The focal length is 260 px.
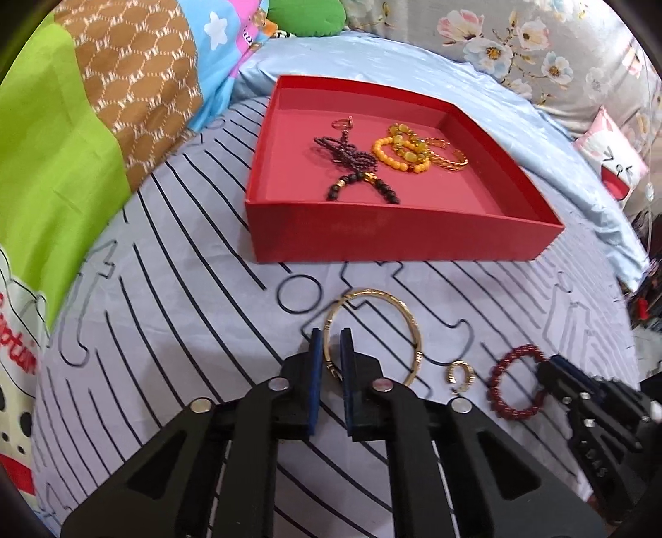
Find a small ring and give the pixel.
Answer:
[342, 123]

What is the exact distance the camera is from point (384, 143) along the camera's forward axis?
24.5 centimetres

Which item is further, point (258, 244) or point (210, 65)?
point (210, 65)

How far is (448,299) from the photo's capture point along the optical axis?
152 millimetres

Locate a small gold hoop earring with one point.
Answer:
[460, 373]

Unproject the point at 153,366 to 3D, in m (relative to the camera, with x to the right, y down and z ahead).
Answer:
(-0.094, 0.052, 0.104)

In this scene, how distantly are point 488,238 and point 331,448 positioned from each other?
6.18 inches

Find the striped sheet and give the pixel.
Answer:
[186,315]

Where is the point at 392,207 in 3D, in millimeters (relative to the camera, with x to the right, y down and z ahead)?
(29, -30, 117)

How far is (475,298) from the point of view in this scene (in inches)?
6.11

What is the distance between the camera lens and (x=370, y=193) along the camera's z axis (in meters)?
0.196

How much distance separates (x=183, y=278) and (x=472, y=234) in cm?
18.0

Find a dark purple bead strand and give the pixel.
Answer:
(352, 159)

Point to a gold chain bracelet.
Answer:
(449,155)

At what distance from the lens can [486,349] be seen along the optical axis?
0.446 feet

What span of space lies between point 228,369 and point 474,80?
1.052 m

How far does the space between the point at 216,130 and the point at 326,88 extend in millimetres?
141

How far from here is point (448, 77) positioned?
0.490 meters

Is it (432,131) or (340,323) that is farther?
(432,131)

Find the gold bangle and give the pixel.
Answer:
(375, 335)

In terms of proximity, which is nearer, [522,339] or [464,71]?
[522,339]

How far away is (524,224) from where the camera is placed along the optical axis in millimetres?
135

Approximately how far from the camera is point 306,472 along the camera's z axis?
3.60 inches
